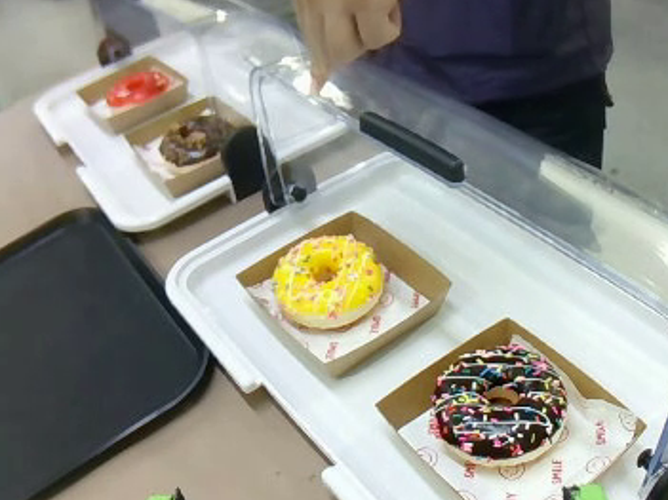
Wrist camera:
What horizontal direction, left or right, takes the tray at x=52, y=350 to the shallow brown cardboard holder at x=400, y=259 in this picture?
Right
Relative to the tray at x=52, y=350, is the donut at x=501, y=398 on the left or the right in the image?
Right
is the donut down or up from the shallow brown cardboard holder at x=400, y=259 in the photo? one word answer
Down
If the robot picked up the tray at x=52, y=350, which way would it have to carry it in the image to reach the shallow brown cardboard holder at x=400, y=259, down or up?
Up
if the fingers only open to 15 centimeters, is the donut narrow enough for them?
Yes
